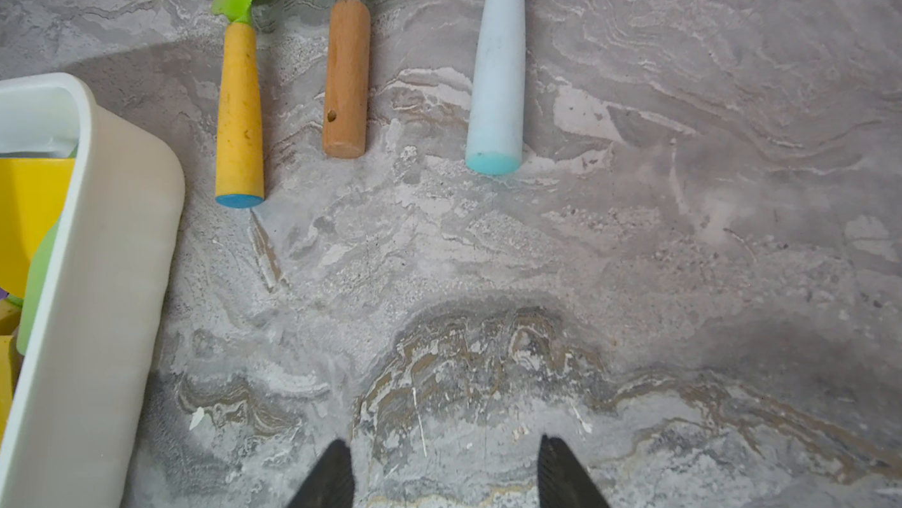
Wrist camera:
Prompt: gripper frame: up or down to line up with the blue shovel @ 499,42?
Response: The gripper should go up.

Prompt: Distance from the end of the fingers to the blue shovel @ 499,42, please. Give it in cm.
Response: It's 15.7 centimetres.

